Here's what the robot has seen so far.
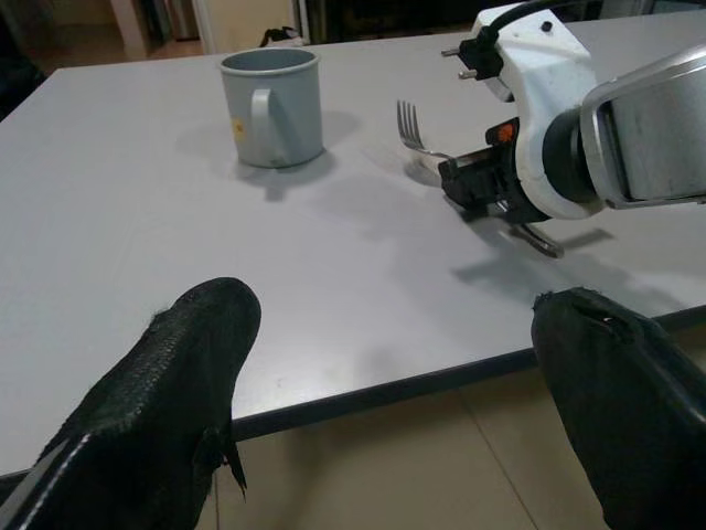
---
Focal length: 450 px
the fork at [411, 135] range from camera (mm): 413
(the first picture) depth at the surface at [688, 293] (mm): 240
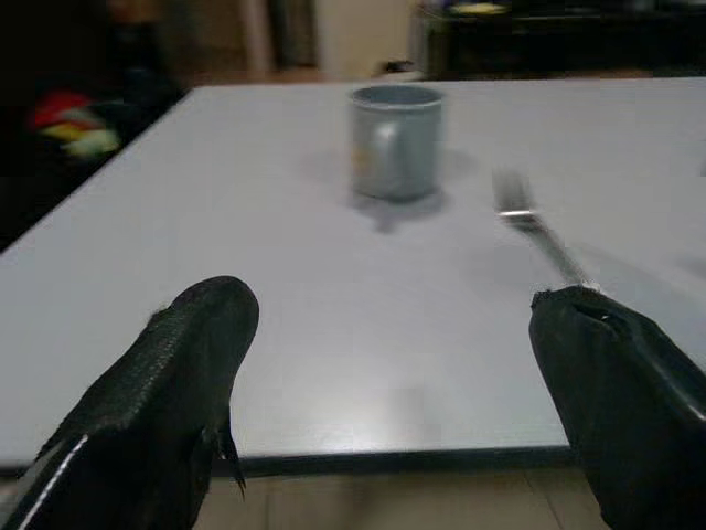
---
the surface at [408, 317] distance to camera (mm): 258
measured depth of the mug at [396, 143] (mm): 343
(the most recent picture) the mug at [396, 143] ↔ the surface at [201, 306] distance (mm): 286
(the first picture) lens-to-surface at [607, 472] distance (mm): 74
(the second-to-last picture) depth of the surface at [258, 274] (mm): 268
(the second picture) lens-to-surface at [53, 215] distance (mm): 369
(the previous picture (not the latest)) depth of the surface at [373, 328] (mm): 233
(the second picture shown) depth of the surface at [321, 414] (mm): 205
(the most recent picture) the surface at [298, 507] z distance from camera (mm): 805
